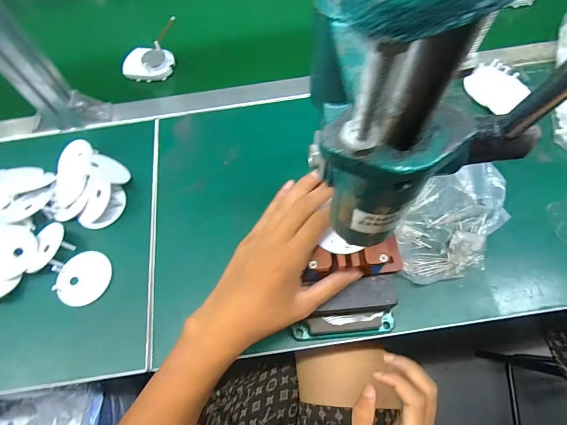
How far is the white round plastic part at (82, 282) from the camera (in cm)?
39.9
